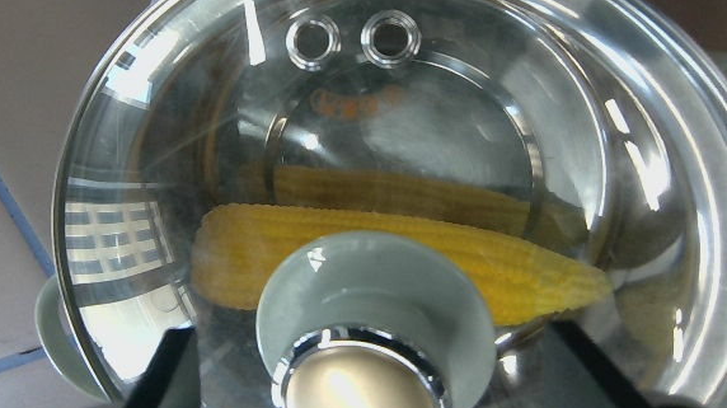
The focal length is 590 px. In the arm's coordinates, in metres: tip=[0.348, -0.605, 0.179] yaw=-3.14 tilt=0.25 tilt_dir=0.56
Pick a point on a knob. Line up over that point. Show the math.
Knob: pixel (360, 380)
Spot straight below the gripper: (367, 337)
Error right in the picture ~ 0.002 m
Error up in the picture ~ 0.008 m, ignoring height (the point only appears below the landing spot because of the viewpoint)
Picture right, in the arm's axes = (cos(yaw), sin(yaw)) = (cos(-3.14), sin(-3.14)) = (-1.000, -0.002)
Picture up, in the arm's axes = (-sin(yaw), cos(yaw)) = (0.002, -1.000)
Move = error right * picture right + error up * picture up = 0.002 * (-1.000, -0.002) + 0.008 * (0.002, -1.000) = (-0.002, -0.008) m
Goal = tip + move = (0.348, -0.605) + (-0.002, -0.008) = (0.346, -0.613) m
Distance to move = sqrt((-0.002)**2 + (-0.008)**2) = 0.008 m
Lined up already (within 0.02 m)? 0.008 < 0.02, so yes
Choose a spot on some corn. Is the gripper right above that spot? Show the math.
Corn: pixel (488, 265)
Spot straight below the gripper: (367, 337)
Error right in the picture ~ 0.037 m
Error up in the picture ~ -0.019 m, ignoring height (the point only appears above the landing spot because of the viewpoint)
Picture right, in the arm's axes = (cos(yaw), sin(yaw)) = (cos(-3.14), sin(-3.14)) = (-1.000, -0.002)
Picture up, in the arm's axes = (-sin(yaw), cos(yaw)) = (0.002, -1.000)
Move = error right * picture right + error up * picture up = 0.037 * (-1.000, -0.002) + (-0.019) * (0.002, -1.000) = (-0.037, 0.019) m
Goal = tip + move = (0.348, -0.605) + (-0.037, 0.019) = (0.311, -0.586) m
Distance to move = sqrt((-0.037)**2 + 0.019**2) = 0.042 m
Lined up (within 0.02 m)? 0.042 >= 0.02, so no
